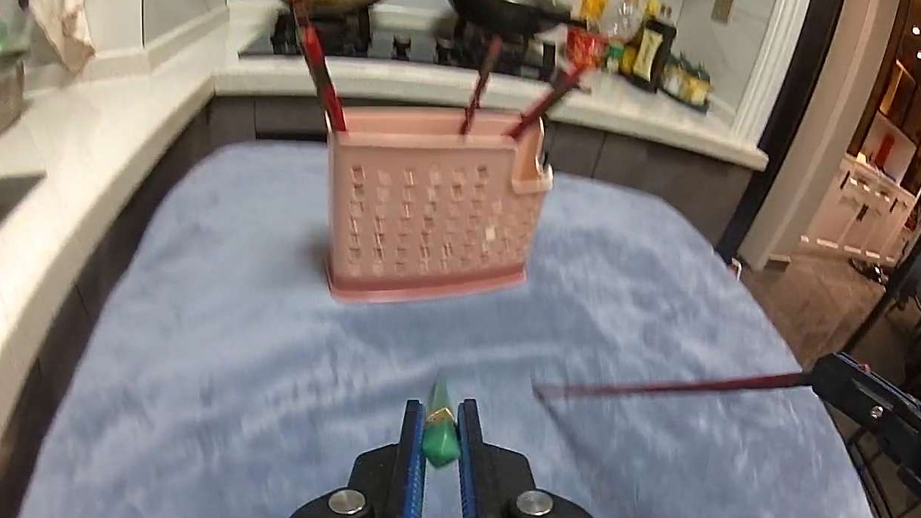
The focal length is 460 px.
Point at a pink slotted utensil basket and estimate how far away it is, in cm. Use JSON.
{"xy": [433, 210], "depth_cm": 35.3}
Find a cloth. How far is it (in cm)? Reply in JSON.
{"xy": [225, 393], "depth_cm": 29.4}
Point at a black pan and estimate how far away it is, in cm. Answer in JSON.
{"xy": [504, 7], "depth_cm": 88.5}
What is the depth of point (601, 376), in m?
0.36
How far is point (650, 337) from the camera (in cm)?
39.8
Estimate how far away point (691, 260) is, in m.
0.52
